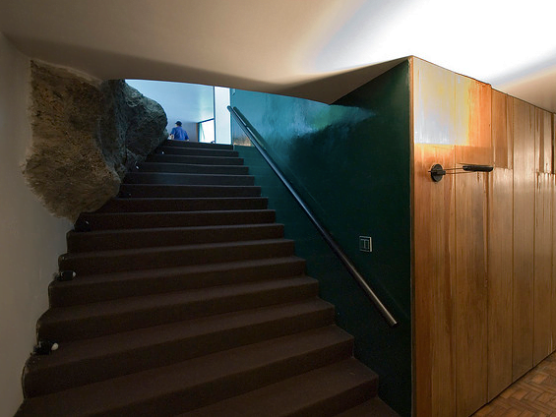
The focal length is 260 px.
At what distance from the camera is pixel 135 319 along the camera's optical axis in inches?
72.8

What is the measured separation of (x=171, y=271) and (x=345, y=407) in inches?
64.8

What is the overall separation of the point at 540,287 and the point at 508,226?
90 cm

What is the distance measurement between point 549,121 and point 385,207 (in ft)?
7.36

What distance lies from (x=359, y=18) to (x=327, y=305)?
6.82 feet

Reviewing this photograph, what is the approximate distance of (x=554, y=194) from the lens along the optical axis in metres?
2.65

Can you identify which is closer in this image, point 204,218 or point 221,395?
point 221,395

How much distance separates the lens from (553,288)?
2.64 metres

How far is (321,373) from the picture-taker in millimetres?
1914

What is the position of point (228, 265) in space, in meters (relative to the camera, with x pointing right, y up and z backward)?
(-0.47, -0.54, -2.48)

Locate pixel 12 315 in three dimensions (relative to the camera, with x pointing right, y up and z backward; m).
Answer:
(-1.40, -0.56, -1.36)

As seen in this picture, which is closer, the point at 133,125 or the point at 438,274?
the point at 438,274

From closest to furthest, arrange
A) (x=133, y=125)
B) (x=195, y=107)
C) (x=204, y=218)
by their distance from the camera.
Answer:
1. (x=204, y=218)
2. (x=133, y=125)
3. (x=195, y=107)

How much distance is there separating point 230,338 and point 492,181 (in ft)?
7.44

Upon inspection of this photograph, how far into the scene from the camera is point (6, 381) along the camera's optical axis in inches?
49.6

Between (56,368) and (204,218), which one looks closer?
(56,368)

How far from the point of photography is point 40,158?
1646 mm

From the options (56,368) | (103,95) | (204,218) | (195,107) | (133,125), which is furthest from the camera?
(195,107)

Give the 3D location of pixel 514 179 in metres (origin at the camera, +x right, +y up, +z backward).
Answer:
(1.93, 0.24, -2.18)

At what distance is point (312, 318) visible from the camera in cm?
224

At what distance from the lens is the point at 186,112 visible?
28.9ft

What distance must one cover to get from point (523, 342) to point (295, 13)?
307 centimetres

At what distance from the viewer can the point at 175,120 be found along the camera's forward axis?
30.3 feet
